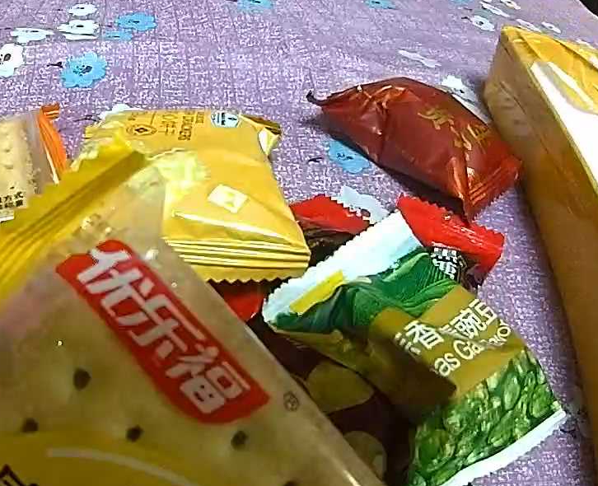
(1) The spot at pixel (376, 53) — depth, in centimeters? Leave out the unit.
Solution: 26.0
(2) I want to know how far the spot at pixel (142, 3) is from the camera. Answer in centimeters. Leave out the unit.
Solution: 27.6
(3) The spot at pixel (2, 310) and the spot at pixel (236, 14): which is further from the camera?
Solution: spot at pixel (236, 14)
